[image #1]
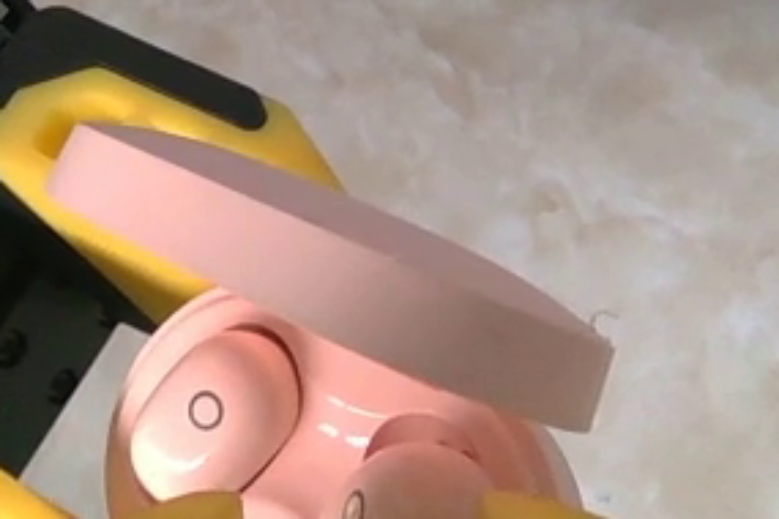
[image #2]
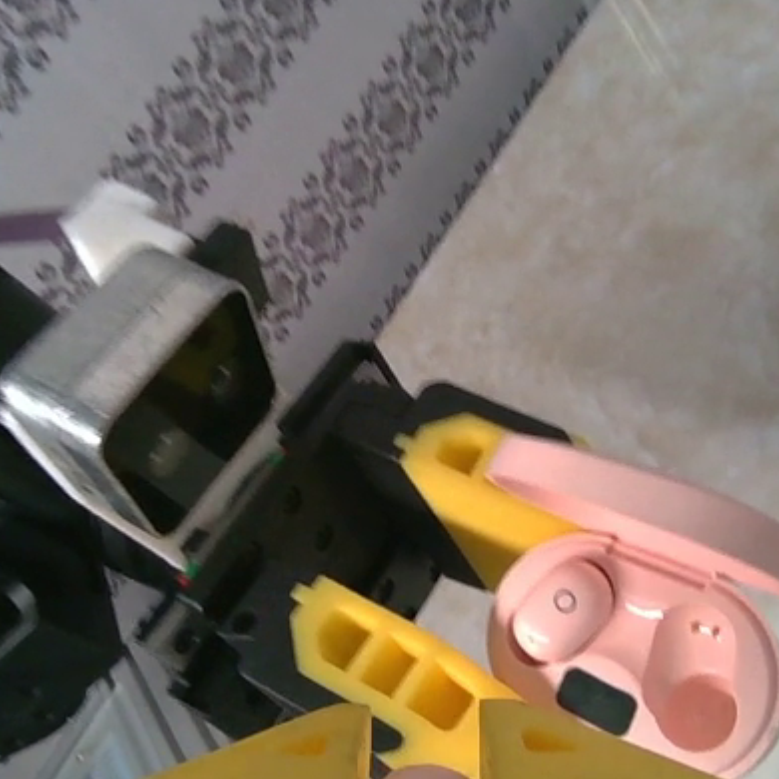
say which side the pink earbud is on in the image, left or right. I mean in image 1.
left
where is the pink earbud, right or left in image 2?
right
